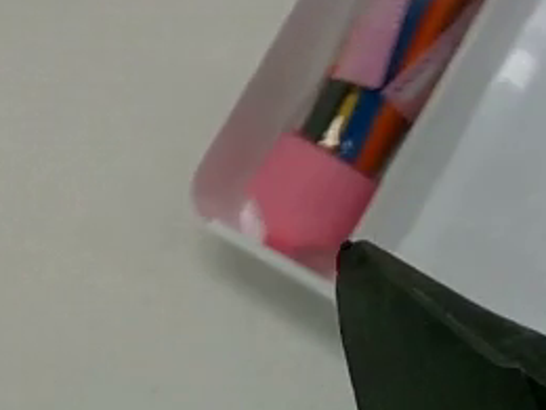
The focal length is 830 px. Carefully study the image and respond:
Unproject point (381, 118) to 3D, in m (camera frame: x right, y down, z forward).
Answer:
(0.036, -0.030, 0.295)

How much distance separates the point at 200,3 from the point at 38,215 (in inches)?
5.13

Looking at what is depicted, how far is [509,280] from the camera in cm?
29.6

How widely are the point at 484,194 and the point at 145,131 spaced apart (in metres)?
0.157

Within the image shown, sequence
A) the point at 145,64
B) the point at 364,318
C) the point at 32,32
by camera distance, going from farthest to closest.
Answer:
the point at 32,32 → the point at 145,64 → the point at 364,318

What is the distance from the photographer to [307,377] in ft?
1.046

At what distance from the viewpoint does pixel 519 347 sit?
10.1cm

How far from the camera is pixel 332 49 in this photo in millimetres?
330

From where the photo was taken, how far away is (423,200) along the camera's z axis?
0.313 metres

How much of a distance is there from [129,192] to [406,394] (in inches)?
10.79

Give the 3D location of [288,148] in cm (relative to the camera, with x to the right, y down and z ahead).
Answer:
(0.5, -2.0, 30.0)

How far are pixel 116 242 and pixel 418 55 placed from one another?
6.31 inches

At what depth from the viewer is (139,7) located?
0.412 m

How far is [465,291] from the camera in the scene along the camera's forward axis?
301mm

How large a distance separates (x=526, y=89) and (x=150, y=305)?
171 mm

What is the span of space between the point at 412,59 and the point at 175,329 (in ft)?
0.475

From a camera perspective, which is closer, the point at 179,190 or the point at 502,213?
the point at 502,213

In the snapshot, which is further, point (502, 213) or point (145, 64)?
point (145, 64)

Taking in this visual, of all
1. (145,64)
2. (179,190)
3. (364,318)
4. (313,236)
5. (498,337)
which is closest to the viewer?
(498,337)

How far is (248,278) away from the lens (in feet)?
1.118

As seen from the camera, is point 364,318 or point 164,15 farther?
point 164,15

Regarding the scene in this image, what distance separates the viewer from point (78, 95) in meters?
0.412

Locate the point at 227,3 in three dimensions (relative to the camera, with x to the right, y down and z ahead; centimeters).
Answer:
(-2.1, -9.5, 38.8)
